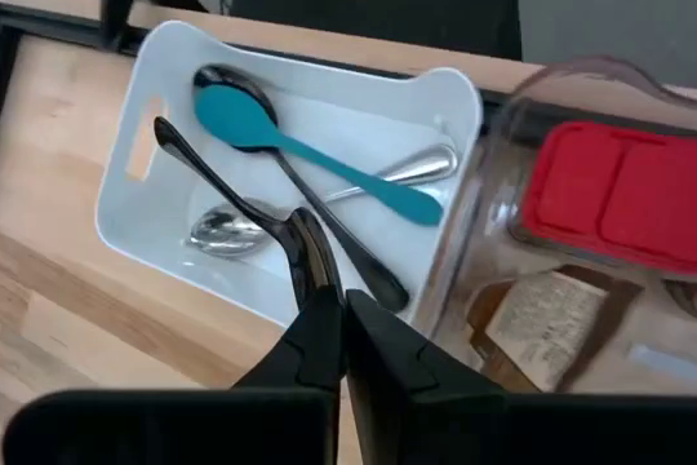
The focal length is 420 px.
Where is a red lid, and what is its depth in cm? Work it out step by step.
Location: (621, 194)
Endpoints: (615, 257), (635, 129)
Size in pixels = sqrt((635 - 615)^2 + (257 - 129)^2) = 130 px
True size ≈ 4.8 cm
Depth = focal length * true size / size in pixels = 420 * 4.8 / 130 = 15.5 cm
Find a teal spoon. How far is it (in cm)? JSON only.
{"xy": [305, 147], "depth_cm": 28.0}
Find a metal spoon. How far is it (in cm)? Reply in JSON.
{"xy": [234, 233], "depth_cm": 29.8}
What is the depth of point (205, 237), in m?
0.304
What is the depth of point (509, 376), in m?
0.162
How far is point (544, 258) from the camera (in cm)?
17.4
